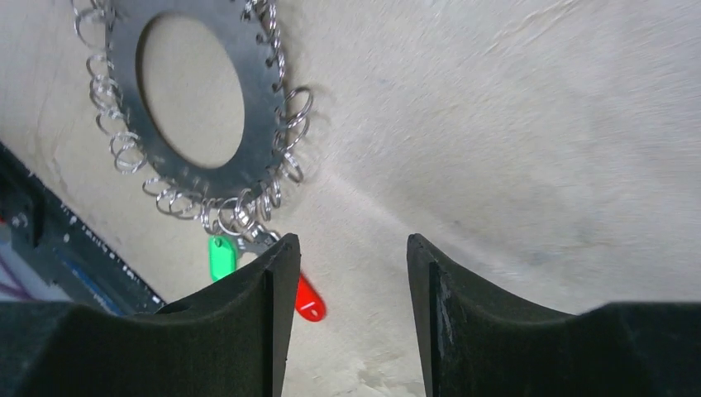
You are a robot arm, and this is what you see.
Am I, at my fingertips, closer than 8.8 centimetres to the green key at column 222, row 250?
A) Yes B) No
B)
